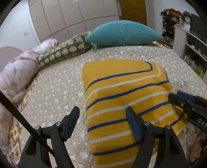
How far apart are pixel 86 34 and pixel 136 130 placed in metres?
0.500

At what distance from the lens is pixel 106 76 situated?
15.8cm

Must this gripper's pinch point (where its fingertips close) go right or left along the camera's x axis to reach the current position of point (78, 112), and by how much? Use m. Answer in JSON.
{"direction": "left", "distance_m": 0.036}

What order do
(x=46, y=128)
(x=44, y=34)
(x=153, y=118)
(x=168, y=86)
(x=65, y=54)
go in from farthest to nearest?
(x=44, y=34)
(x=65, y=54)
(x=168, y=86)
(x=153, y=118)
(x=46, y=128)

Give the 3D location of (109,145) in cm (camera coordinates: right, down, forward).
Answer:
(1.0, 8.0, 8.7)

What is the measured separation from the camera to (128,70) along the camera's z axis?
0.163 m

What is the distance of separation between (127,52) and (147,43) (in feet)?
0.585

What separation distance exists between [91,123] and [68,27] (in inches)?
82.85

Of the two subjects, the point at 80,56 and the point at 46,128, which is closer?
the point at 46,128

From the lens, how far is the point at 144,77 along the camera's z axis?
0.142 metres

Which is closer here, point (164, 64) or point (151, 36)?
point (164, 64)

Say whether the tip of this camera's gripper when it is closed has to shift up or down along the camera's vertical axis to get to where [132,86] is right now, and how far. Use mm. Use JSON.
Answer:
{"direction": "up", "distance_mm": 35}

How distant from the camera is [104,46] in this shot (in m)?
0.408

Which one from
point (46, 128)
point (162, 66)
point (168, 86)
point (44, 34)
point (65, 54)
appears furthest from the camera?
point (44, 34)

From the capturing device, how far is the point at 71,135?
15.5 cm

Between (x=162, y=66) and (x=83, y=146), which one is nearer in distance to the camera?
(x=83, y=146)

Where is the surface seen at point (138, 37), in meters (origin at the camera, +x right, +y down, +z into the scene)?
(0.182, -0.252, 0.323)

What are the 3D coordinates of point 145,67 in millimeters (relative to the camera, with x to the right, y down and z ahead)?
(100, -47, 167)

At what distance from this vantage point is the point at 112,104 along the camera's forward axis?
0.407 ft

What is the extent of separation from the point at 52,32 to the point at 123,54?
2.101 m

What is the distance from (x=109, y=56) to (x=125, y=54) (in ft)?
0.237

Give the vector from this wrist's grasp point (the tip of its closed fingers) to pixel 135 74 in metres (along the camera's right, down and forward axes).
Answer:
(0.067, -0.060, 0.022)

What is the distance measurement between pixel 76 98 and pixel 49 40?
110.2cm

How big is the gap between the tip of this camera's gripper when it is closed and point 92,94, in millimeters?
33

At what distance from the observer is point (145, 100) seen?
11.4cm

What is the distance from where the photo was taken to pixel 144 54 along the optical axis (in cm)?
30.1

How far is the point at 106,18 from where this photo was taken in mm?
1364
